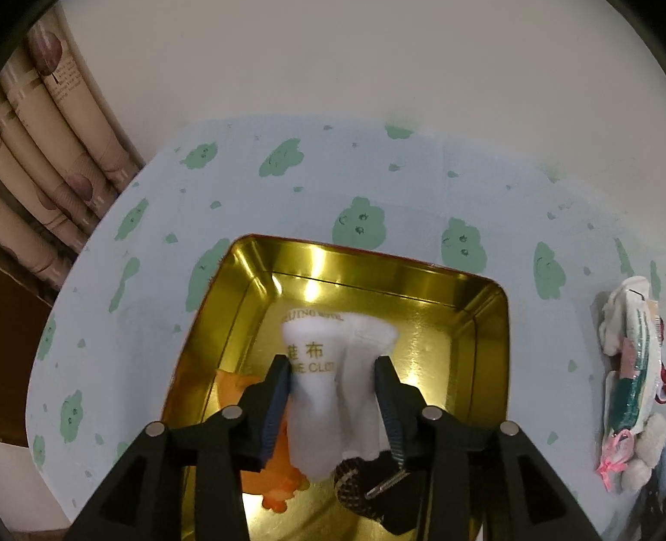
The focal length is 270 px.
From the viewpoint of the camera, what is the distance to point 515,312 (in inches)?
6.92

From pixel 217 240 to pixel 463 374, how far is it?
230mm

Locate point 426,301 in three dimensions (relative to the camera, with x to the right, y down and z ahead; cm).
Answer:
(6.6, 2.1, 17.8)

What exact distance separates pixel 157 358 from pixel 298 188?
0.201 m

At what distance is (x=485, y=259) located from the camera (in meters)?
0.201

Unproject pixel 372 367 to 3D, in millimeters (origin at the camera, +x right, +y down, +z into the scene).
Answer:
(19, 46, 120)

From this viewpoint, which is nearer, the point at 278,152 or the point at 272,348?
the point at 272,348

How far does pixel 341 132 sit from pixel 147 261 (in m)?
0.260

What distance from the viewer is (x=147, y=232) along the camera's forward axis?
0.765 ft

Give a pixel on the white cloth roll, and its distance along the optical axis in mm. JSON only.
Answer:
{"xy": [328, 381], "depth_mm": 108}

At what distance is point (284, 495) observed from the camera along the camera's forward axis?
9.8 centimetres

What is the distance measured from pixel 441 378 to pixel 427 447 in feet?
0.345

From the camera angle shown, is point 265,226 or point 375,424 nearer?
point 375,424

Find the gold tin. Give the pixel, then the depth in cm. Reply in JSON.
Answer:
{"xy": [486, 320], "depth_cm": 14.9}

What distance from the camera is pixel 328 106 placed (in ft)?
0.979

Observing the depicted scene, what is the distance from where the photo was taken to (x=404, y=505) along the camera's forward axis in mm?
99

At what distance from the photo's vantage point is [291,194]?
24.7 centimetres

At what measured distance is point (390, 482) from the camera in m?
0.107

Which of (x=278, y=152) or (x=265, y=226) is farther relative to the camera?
(x=278, y=152)
